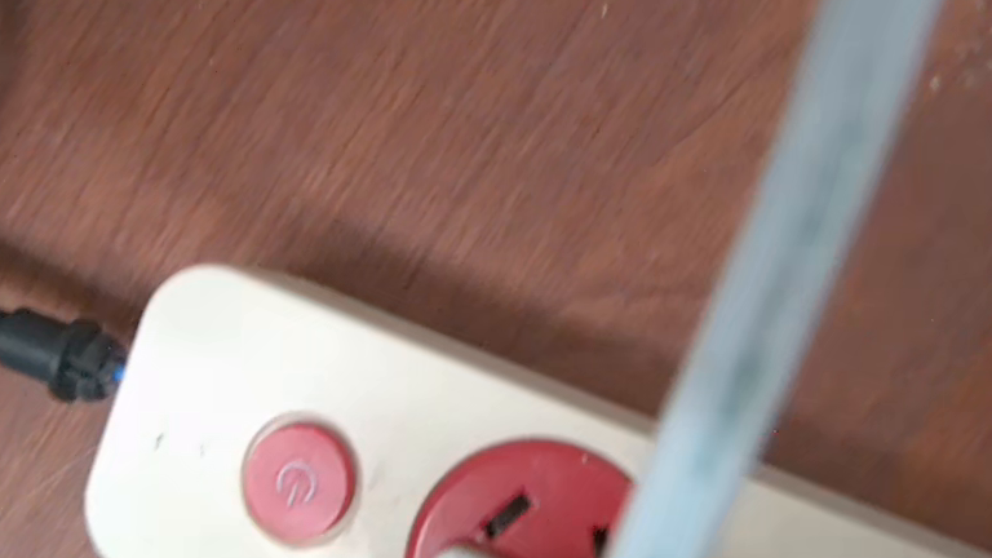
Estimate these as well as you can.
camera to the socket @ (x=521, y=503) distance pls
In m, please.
0.117
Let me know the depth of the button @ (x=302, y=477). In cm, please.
12.4
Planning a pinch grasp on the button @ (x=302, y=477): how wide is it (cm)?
1.7
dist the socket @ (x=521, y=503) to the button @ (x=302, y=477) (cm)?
3.1
